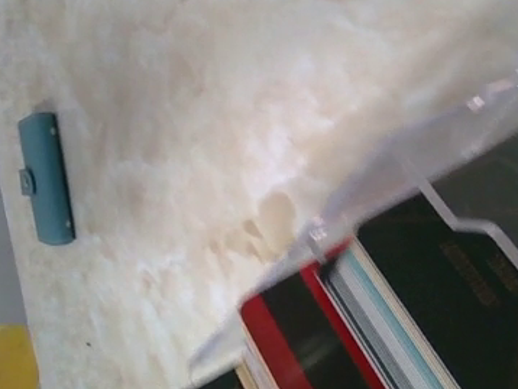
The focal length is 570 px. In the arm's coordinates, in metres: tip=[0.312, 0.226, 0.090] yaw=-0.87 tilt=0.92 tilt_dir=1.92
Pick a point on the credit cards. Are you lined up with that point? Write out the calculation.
Credit cards: pixel (326, 362)
Spot straight below the gripper: (404, 312)
Error right in the picture ≈ -0.016 m
Error up in the picture ≈ -0.016 m
Picture right, in the arm's axes = (cos(yaw), sin(yaw)) = (cos(-0.87), sin(-0.87)) = (0.645, -0.764)
Picture up, in the arm's axes = (-sin(yaw), cos(yaw)) = (0.764, 0.645)
Move = error right * picture right + error up * picture up = -0.016 * (0.645, -0.764) + (-0.016) * (0.764, 0.645) = (-0.023, 0.002) m
Goal = tip + move = (0.312, 0.226) + (-0.023, 0.002) = (0.289, 0.228) m
Distance to move = sqrt((-0.023)^2 + 0.002^2) = 0.023 m
Lined up (within 0.02 m)? 0.023 >= 0.02, so no
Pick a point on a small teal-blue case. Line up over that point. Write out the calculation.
Small teal-blue case: pixel (47, 174)
Spot straight below the gripper: (404, 312)
Error right in the picture ≈ -0.393 m
Error up in the picture ≈ -0.052 m (as if seen from straight overhead; perspective puts the point's pixel above the landing spot)
Picture right, in the arm's axes = (cos(yaw), sin(yaw)) = (cos(-0.87), sin(-0.87)) = (0.645, -0.764)
Picture up, in the arm's axes = (-sin(yaw), cos(yaw)) = (0.764, 0.645)
Move = error right * picture right + error up * picture up = -0.393 * (0.645, -0.764) + (-0.052) * (0.764, 0.645) = (-0.293, 0.267) m
Goal = tip + move = (0.312, 0.226) + (-0.293, 0.267) = (0.019, 0.493) m
Distance to move = sqrt((-0.293)^2 + 0.267^2) = 0.396 m
Lined up before moving (within 0.02 m)? 0.396 >= 0.02, so no
